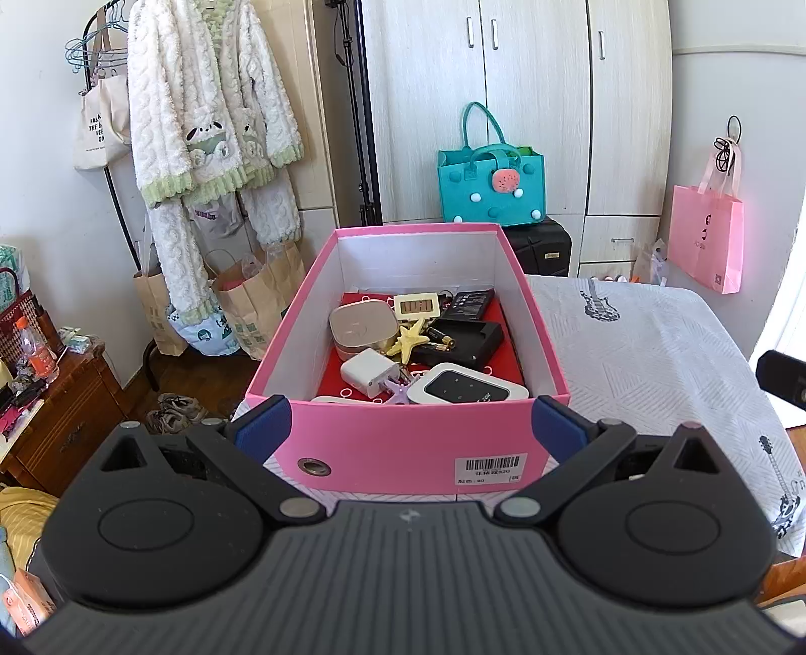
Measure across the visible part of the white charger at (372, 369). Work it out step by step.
Actual size ≈ 4.4 cm
Edge pixels: (358, 390), (382, 355)
Apparent size = √((382 − 358)² + (390 − 355)²) = 42 px
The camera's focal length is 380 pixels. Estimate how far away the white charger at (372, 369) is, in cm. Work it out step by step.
Depth = focal length × actual size ÷ apparent size = 380 × 4.4 ÷ 42 = 39.8 cm
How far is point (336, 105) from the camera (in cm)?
120.2
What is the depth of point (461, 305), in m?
0.46
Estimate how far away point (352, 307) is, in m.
0.45
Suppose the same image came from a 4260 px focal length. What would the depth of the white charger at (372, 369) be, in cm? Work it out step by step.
Depth = focal length × actual size ÷ apparent size = 4260 × 4.4 ÷ 42 = 446.3 cm
